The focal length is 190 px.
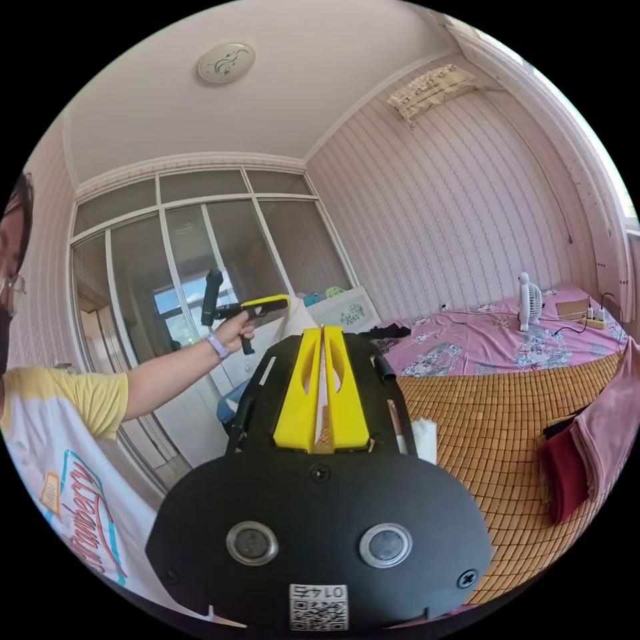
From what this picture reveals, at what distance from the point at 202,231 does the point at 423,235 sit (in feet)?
7.270

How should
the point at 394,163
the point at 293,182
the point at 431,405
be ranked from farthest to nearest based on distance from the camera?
the point at 293,182, the point at 394,163, the point at 431,405

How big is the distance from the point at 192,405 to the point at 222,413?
507 millimetres

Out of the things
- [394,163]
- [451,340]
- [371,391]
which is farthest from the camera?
[394,163]

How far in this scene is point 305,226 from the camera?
219.9cm

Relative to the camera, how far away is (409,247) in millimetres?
1838

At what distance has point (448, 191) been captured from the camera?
50.47 inches

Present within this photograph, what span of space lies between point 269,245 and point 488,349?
2089mm

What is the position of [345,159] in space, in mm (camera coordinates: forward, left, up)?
(1824, -321, 2102)

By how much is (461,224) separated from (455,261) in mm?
379

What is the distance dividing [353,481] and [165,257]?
191.2 centimetres

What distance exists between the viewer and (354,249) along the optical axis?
234.1 cm

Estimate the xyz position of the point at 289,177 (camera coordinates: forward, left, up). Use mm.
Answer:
(2102, 425, 2032)

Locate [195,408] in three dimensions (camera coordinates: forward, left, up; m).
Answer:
(1.258, 1.027, -0.681)

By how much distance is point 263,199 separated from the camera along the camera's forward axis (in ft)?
5.989

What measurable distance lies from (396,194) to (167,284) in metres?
2.418

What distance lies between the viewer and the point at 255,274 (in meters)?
1.760

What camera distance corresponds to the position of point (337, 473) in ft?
0.142

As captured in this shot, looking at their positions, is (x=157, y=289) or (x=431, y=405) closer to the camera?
(x=431, y=405)

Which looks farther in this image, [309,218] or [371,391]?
[309,218]

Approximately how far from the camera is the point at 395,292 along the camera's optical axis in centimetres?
217.8

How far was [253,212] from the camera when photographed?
176.2 centimetres

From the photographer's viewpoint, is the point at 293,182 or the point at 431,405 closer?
the point at 431,405
